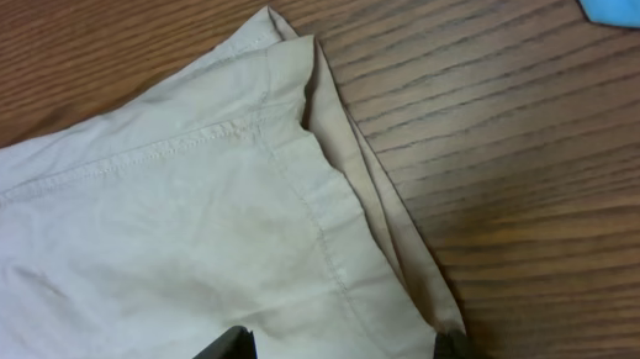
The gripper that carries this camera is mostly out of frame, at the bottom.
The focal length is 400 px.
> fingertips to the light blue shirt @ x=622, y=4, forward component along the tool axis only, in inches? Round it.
5 inches
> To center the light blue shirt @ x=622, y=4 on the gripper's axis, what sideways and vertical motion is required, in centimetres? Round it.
Right: 12 centimetres and up: 8 centimetres
